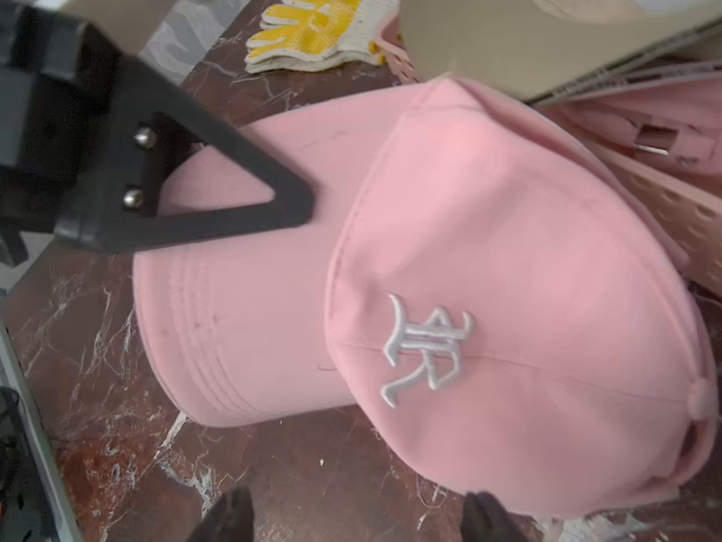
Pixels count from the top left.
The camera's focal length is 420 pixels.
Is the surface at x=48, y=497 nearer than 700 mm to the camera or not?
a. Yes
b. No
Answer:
a
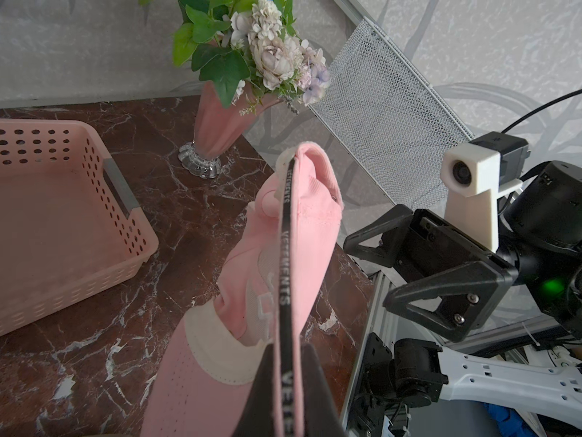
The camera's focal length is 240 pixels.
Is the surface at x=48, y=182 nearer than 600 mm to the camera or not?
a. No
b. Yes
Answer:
b
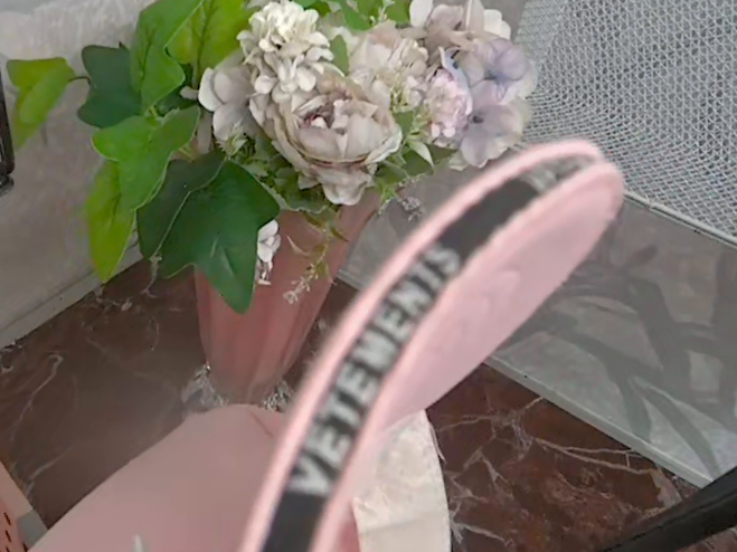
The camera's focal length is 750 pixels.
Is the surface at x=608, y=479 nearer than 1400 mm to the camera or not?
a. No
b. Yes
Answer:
b
